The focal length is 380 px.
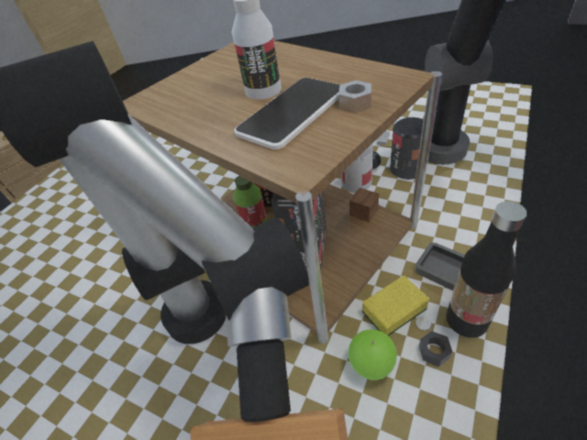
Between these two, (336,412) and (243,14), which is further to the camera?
(243,14)

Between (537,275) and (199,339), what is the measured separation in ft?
4.552

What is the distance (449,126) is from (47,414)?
0.857 m

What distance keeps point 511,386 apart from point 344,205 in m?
0.919

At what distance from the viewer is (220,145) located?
0.448 meters

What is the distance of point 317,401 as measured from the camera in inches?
20.31

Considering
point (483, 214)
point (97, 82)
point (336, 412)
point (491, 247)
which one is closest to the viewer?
point (97, 82)

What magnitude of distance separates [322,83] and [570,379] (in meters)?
1.271

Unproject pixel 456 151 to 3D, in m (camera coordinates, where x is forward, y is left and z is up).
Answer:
(0.797, -0.342, 0.144)

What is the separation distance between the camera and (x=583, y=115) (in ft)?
6.934

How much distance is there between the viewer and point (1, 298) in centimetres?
71.3

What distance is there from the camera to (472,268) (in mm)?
463

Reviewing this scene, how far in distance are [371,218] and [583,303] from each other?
3.731 feet

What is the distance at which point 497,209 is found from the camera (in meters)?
0.411

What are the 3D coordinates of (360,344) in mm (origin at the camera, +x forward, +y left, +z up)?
(505, -90, -166)

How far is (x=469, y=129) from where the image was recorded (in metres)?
0.899

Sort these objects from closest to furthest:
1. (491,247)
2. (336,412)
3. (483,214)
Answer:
(336,412) → (491,247) → (483,214)

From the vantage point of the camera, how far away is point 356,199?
70.0 cm

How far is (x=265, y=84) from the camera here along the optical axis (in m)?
0.500

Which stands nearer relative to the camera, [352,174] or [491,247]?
[491,247]

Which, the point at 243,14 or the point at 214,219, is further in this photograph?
the point at 243,14

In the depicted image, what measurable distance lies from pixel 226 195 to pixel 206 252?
487 mm

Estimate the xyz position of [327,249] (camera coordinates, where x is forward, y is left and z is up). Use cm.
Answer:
(67.8, -6.2, -5.3)
